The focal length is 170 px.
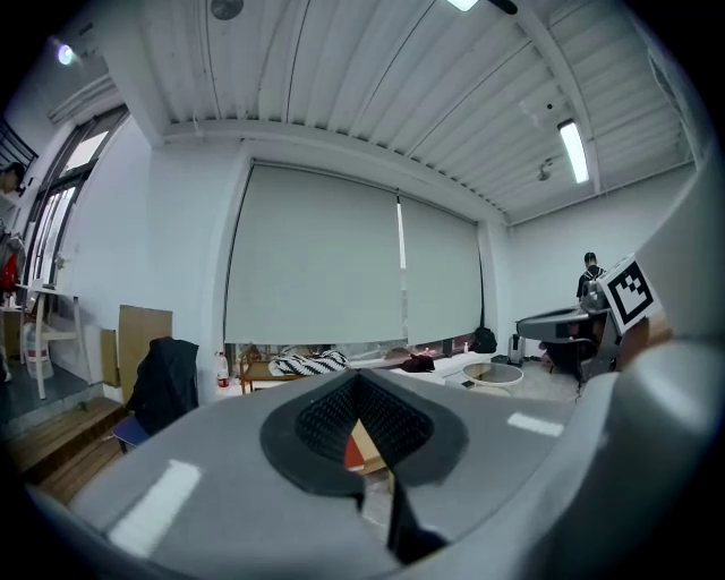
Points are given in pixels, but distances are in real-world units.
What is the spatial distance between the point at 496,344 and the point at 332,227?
2.868m

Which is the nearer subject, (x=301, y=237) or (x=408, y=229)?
(x=301, y=237)

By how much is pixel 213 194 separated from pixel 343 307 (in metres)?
1.528

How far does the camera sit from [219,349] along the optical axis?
107.9cm

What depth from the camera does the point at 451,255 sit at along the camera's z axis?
2.250 meters

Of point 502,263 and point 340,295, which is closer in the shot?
point 340,295

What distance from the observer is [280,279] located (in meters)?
1.404

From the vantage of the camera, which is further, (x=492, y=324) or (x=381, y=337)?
(x=492, y=324)

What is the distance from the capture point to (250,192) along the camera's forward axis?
1373 millimetres

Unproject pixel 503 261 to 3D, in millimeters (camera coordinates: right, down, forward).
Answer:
(2680, -448, 2521)

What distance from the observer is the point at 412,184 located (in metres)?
1.940

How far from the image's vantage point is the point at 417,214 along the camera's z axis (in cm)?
208.1

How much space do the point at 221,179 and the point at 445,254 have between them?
269.2 cm

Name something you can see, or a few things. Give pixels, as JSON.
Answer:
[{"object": "red book", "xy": [354, 449]}]

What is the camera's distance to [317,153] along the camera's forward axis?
148.8 centimetres

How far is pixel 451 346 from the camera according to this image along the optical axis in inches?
82.26

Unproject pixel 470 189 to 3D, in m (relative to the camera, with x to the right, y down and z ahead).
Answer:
(1.839, -1.545, 2.224)

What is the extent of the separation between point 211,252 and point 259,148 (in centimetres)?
116.9
